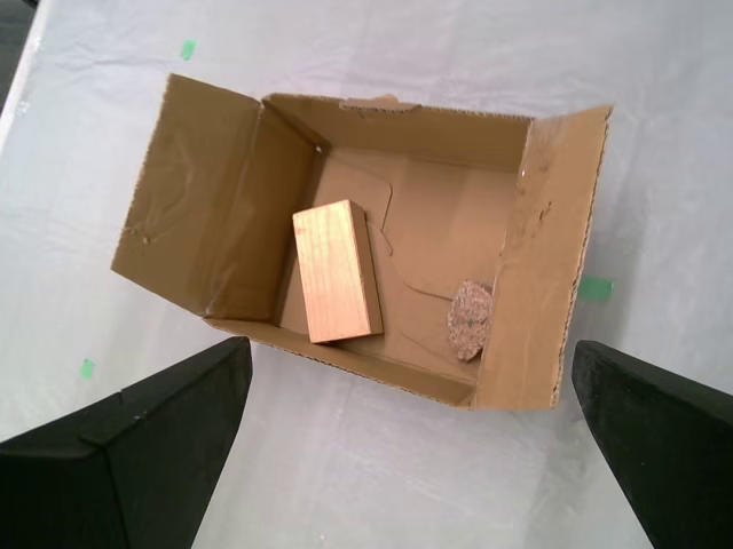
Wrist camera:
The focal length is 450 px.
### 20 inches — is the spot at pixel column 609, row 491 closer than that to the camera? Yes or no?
yes

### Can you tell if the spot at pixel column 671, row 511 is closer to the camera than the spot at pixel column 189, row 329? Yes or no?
yes

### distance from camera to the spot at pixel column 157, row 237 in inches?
12.6 inches

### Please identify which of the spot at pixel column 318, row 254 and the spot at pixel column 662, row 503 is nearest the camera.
the spot at pixel column 662, row 503

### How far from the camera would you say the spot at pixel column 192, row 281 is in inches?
13.6 inches

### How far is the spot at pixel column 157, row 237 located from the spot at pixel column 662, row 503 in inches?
12.9 inches

